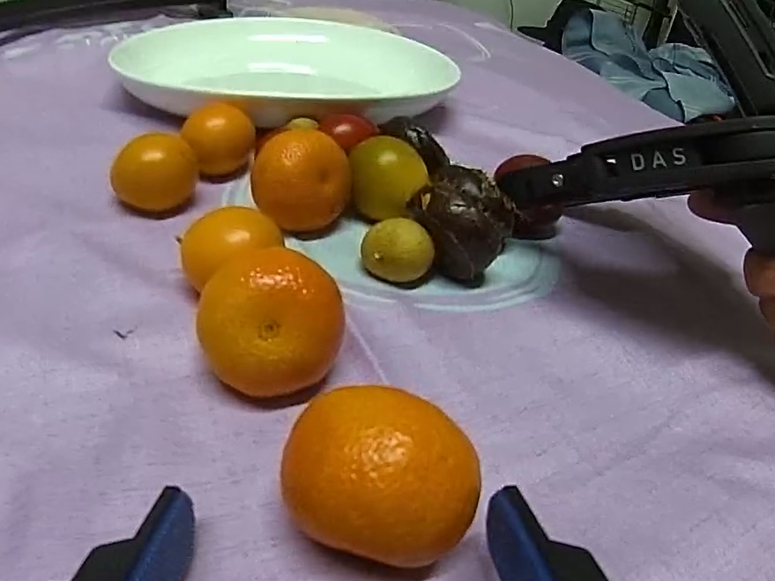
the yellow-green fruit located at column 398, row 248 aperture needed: 3 cm
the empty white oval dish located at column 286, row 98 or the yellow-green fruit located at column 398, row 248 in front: the yellow-green fruit
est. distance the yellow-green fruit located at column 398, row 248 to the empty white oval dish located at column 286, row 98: 12 cm
